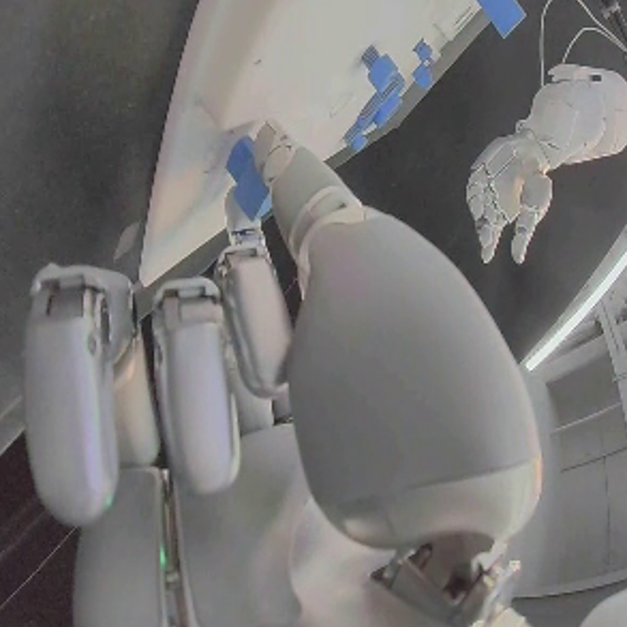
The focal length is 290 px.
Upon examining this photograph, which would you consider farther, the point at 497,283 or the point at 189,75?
the point at 497,283

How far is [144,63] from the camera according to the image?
5.2 centimetres

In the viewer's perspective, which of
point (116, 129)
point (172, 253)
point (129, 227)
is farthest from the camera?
point (172, 253)

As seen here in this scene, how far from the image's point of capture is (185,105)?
0.068m

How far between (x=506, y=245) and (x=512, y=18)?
119.5cm

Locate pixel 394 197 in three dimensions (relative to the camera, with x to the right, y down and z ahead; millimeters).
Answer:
(320, -357, 1062)

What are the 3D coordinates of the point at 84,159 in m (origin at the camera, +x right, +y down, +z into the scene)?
(-0.063, -0.030, 0.059)

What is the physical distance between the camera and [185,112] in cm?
7.0

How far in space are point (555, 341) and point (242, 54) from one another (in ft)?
9.666

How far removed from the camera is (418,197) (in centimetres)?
104.1

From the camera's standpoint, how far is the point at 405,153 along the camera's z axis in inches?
38.15

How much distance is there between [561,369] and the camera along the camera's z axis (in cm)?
234.2

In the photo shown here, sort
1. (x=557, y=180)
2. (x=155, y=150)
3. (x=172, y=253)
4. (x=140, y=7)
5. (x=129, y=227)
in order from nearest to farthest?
(x=140, y=7) < (x=155, y=150) < (x=129, y=227) < (x=172, y=253) < (x=557, y=180)

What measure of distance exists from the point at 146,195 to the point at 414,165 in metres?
1.076

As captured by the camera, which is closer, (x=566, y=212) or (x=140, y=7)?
(x=140, y=7)

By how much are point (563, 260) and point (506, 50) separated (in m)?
0.879

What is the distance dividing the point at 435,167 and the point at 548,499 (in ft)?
8.040

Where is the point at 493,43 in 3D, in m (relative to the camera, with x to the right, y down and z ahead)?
(0.491, -0.561, 0.537)

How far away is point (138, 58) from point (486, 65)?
0.882 meters

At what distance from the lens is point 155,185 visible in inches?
3.80

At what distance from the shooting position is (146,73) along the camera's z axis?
0.055m

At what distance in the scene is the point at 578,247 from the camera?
0.972m

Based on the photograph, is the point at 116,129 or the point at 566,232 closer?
the point at 116,129
